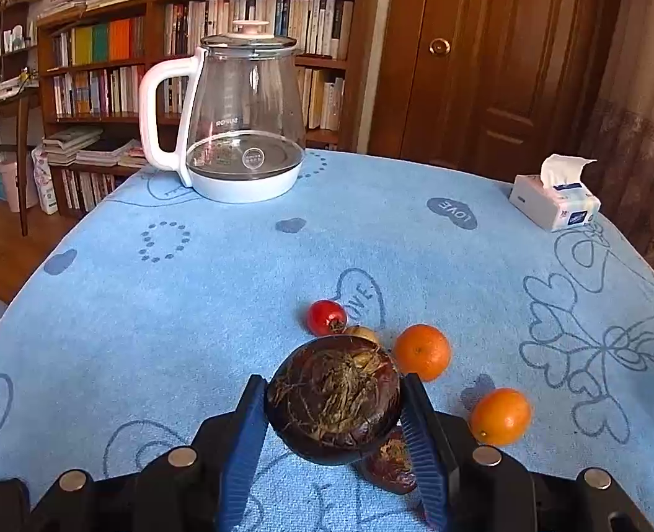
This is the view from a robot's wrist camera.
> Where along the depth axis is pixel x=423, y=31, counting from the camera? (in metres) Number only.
1.163
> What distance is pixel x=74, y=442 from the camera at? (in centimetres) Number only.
17.6
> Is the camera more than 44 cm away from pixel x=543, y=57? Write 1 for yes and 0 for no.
1
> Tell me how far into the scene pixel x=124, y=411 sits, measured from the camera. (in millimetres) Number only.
204
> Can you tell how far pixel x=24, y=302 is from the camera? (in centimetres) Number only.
25.3
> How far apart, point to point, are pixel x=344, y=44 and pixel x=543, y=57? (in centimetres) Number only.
72.2
